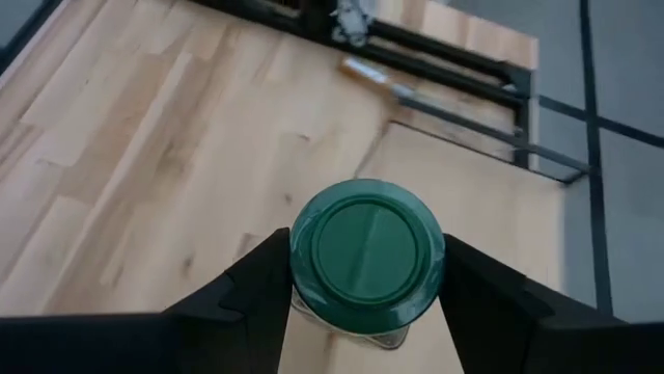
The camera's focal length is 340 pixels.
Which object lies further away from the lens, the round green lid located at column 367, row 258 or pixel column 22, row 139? Pixel column 22, row 139
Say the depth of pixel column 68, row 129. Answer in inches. 17 inches
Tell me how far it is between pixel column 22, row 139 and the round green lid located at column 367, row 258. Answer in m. 0.51 metres
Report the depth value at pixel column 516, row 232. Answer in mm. 324 millimetres
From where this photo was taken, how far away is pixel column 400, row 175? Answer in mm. 323 millimetres
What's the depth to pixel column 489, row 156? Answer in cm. 35 centimetres
